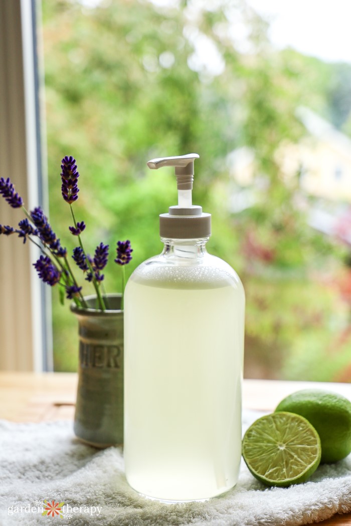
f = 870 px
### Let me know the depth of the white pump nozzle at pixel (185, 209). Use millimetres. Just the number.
531

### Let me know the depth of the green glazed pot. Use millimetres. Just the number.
604

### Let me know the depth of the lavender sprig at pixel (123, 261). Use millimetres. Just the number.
574

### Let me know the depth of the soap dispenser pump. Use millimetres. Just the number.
533

